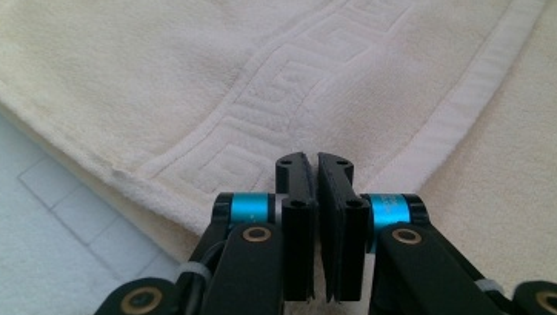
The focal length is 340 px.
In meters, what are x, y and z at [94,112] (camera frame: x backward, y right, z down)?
(-0.149, -0.082, -0.020)

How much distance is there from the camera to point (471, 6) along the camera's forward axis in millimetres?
209

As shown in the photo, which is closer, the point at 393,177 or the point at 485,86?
the point at 393,177

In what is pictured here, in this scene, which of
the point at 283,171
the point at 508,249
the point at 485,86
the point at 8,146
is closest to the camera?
the point at 283,171

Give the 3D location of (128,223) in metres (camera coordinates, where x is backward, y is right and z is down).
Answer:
(-0.125, -0.057, 0.025)

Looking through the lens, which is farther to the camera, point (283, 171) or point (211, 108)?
point (211, 108)

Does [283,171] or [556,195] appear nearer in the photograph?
[283,171]

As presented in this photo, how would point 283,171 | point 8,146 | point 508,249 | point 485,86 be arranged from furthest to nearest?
point 485,86 > point 8,146 > point 508,249 > point 283,171

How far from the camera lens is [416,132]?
0.512ft

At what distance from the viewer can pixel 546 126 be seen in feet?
0.520

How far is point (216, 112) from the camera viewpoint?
155 millimetres

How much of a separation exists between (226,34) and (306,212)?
136 mm

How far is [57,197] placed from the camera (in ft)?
0.439

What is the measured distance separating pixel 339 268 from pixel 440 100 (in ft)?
0.406

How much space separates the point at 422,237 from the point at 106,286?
0.106m

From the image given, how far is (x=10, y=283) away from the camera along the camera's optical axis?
116 millimetres

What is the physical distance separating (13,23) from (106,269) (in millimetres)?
147

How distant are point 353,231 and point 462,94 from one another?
12.9cm

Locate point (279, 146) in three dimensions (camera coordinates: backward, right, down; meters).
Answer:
(-0.140, 0.000, -0.004)

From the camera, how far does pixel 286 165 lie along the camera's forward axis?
10.5 centimetres

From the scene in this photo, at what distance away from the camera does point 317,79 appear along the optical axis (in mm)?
169

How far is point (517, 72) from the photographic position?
0.178 metres

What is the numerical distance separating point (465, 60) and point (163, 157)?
0.545 feet
